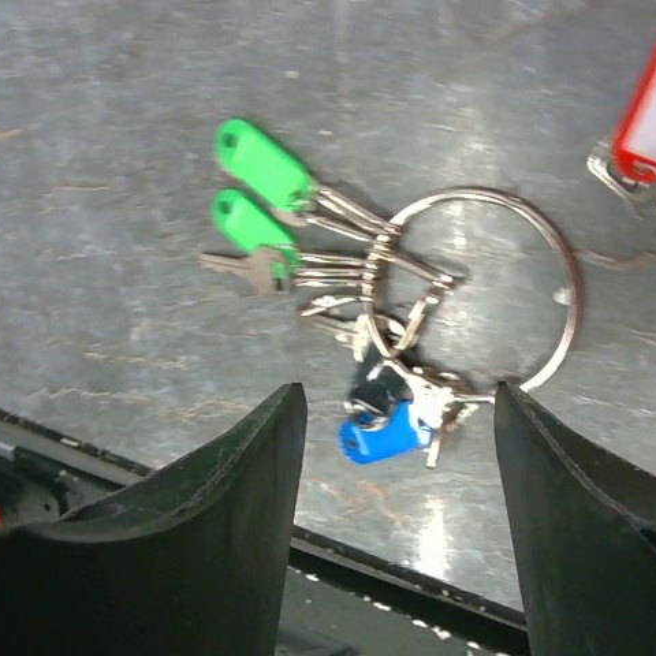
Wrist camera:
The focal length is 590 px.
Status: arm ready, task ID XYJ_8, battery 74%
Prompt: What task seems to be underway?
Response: The gripper seems to be reaching to pick up a ring of keys.

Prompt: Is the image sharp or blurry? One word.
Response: Blurry

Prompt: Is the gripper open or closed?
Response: Open

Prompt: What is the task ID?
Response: XYJ_8

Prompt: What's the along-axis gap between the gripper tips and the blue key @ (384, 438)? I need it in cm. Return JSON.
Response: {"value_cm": 5}

